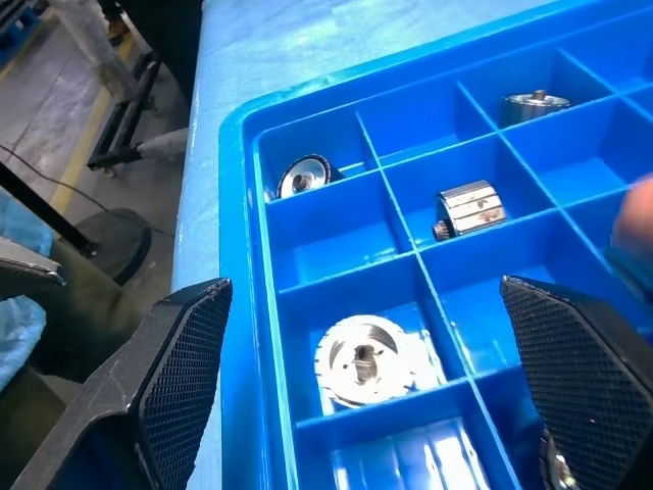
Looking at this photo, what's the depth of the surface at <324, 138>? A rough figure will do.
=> Roughly 0.22 metres.
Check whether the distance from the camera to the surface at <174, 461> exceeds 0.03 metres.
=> Yes.
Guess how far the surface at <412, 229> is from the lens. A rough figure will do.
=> Roughly 0.20 metres.
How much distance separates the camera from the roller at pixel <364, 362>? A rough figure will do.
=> Roughly 0.16 metres.
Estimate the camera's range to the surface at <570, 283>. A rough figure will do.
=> Roughly 0.16 metres.
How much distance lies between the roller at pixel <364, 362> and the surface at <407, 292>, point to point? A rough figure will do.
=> Roughly 0.04 metres.
